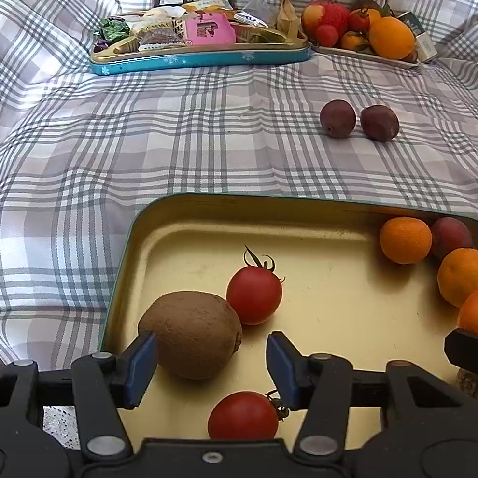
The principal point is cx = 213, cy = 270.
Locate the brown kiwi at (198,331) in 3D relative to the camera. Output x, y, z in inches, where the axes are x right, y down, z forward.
(-0.3, 1.5, 6.9)
